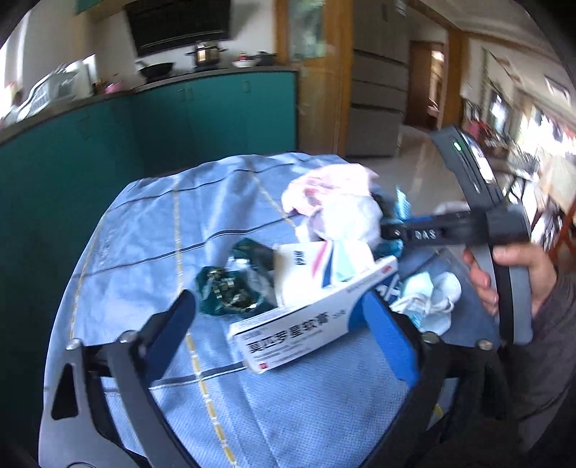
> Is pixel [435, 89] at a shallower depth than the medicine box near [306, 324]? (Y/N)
N
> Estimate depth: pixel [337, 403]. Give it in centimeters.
12 centimeters
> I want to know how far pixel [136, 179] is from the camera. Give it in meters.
1.26 meters
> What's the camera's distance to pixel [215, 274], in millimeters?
179 millimeters
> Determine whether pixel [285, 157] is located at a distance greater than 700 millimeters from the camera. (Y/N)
N
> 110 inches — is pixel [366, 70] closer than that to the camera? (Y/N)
Y
